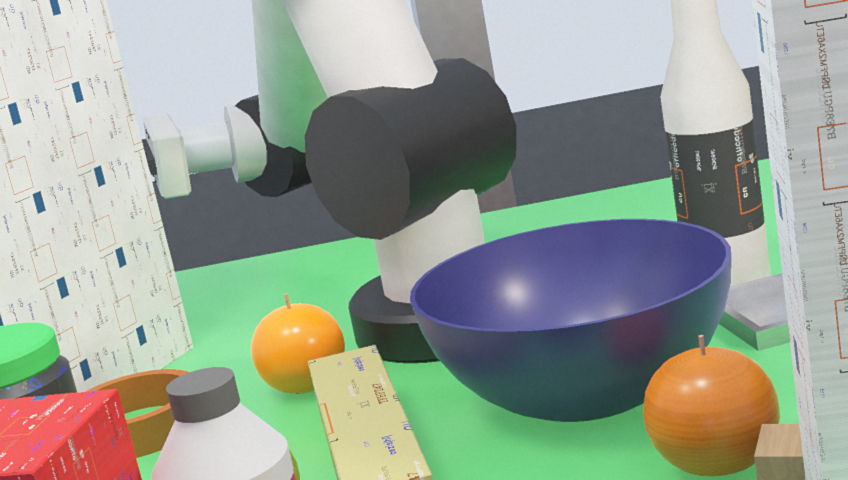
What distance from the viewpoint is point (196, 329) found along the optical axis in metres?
1.04

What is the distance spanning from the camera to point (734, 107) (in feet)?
2.84

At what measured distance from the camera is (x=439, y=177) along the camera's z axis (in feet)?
2.79

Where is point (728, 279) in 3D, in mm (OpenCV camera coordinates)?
(171, 22, 725)

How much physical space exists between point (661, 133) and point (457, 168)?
11.636ft

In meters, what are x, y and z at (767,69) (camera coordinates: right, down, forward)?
(0.133, -0.066, 0.500)

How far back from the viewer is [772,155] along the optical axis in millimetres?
523

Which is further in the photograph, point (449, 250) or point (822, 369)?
point (449, 250)

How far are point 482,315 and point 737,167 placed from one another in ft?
0.67

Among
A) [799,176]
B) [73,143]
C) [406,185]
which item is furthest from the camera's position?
[73,143]

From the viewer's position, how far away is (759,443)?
60.8cm

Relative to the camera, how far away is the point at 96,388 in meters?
0.88

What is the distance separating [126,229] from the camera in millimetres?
932

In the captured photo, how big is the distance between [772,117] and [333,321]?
1.369 feet

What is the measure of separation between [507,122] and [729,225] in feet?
0.55

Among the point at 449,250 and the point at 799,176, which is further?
the point at 449,250

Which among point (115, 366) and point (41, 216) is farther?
point (115, 366)

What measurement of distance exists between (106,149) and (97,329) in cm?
12.8

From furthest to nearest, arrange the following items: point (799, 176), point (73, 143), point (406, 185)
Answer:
point (73, 143) > point (406, 185) > point (799, 176)

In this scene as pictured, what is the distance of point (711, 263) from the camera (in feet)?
2.56

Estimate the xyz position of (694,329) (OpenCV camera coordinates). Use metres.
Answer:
(0.147, 0.049, 0.699)

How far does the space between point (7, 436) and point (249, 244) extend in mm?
3400

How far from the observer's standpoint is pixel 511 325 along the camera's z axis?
836 millimetres
